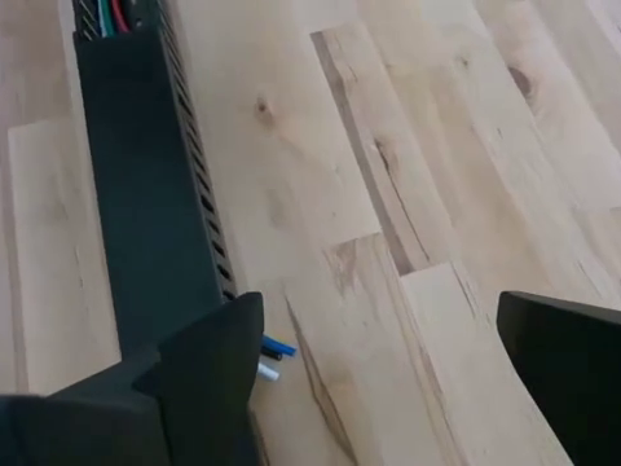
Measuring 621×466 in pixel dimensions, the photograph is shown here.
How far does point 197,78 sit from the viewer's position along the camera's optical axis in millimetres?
310

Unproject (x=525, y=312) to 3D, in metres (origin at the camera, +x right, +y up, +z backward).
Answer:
(0.047, -0.017, -0.088)

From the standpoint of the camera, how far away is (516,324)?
92 mm

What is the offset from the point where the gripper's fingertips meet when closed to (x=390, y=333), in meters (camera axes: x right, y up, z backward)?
(0.029, -0.040, -0.137)

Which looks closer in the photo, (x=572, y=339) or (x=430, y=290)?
(x=572, y=339)

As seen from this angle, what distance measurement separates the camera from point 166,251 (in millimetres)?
222

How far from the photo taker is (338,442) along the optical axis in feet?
0.749

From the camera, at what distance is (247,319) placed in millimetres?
94

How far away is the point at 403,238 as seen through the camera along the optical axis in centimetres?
26.3

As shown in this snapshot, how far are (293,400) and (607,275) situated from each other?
208 mm

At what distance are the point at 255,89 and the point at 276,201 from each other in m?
0.089

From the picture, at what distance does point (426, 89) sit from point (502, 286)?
149mm

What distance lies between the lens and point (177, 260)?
221mm

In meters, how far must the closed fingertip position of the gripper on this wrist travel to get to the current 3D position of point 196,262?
0.136

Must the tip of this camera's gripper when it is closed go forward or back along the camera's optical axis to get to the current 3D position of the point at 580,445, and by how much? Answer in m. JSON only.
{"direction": "back", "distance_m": 0.038}

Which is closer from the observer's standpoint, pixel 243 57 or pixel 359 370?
pixel 359 370

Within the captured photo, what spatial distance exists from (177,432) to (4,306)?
0.830ft

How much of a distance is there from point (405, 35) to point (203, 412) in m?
0.314

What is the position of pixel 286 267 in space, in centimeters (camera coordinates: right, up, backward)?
(-1.4, -2.1, -26.2)

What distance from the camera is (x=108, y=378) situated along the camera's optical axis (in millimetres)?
67

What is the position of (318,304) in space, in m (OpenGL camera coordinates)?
(0.006, -0.043, -0.253)

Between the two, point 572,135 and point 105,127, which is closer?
point 105,127

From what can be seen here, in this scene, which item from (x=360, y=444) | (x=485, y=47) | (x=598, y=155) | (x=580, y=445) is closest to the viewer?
(x=580, y=445)

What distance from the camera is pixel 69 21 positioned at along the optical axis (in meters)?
0.332

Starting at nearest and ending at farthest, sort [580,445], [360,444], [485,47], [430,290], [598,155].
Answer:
[580,445] < [360,444] < [430,290] < [598,155] < [485,47]

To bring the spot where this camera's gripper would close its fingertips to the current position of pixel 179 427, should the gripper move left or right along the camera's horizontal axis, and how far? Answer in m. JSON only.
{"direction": "left", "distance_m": 0.040}
